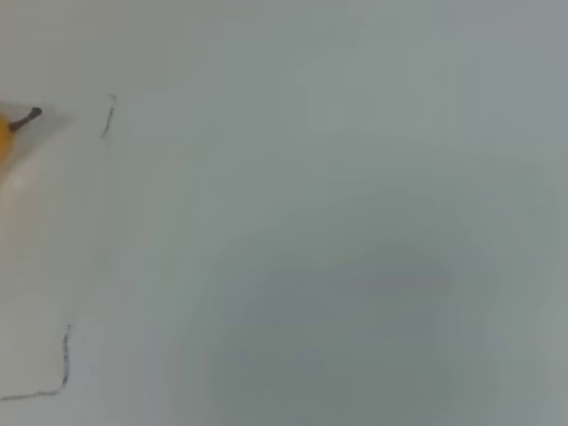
- distance from point (546, 148) to point (330, 34) (centimetres): 16.9
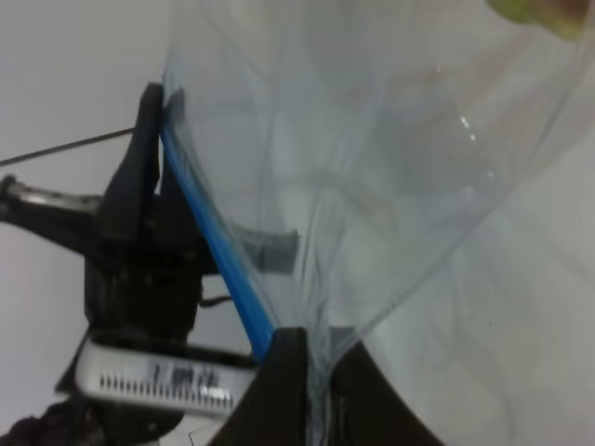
- distance from point (22, 100) to point (72, 135) (centimetres): 5.9
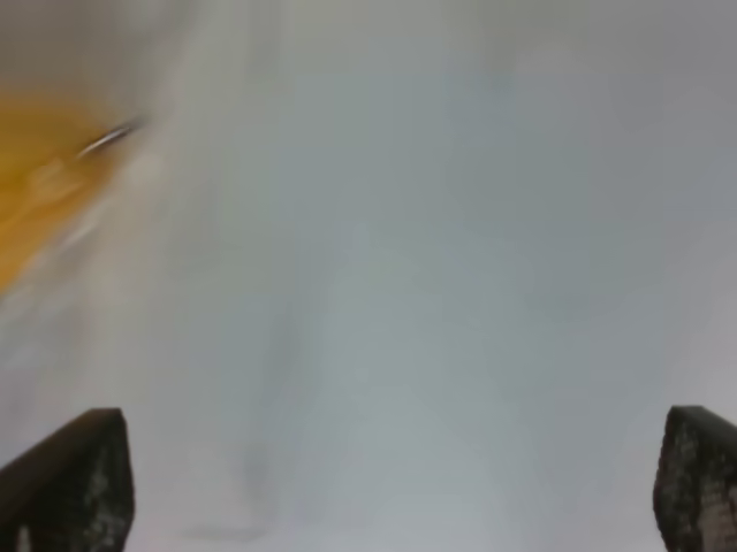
- distance from point (59, 491) to point (403, 214) (centimetres): 17.0
